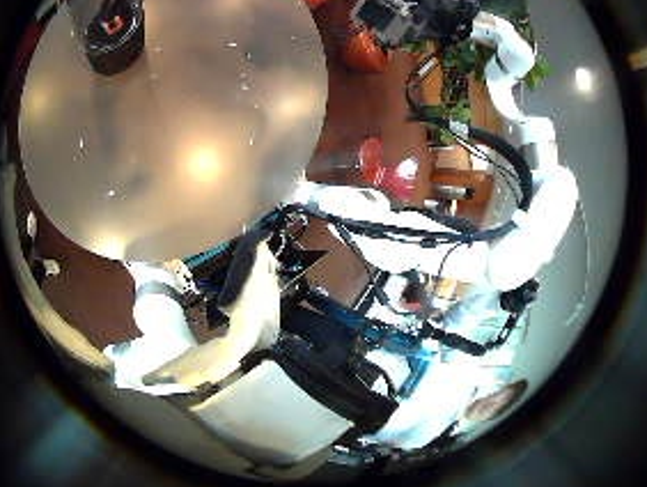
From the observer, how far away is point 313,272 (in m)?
1.985

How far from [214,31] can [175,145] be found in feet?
0.894

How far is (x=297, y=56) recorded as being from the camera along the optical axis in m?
0.281

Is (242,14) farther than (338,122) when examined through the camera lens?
No

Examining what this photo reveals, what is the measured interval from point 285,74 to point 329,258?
6.403 feet

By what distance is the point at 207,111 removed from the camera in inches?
8.81

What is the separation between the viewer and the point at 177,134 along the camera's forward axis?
208mm

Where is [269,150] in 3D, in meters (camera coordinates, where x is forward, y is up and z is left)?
(0.362, 0.214, 0.132)

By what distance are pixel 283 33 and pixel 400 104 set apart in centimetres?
373.7

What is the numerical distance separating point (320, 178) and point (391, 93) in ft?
8.143

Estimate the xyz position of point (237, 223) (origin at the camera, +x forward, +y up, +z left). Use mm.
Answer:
(381, 34, 197)

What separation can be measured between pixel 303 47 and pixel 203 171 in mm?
466

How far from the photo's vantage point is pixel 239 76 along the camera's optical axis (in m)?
0.224

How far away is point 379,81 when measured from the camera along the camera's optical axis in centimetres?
183.8

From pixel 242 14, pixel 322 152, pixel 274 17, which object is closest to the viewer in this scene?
pixel 242 14

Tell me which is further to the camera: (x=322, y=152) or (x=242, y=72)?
(x=322, y=152)

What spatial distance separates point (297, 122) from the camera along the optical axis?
0.384 m

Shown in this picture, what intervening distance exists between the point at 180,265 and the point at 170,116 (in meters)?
0.348

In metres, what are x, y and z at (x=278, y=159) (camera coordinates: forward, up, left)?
(0.392, 0.203, 0.114)

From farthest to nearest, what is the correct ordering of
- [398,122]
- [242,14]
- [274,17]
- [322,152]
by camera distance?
[398,122] > [322,152] > [274,17] > [242,14]

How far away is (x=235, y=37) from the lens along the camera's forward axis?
16.0 centimetres

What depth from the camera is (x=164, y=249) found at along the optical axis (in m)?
0.280

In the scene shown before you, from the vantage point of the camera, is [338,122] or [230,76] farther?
[338,122]
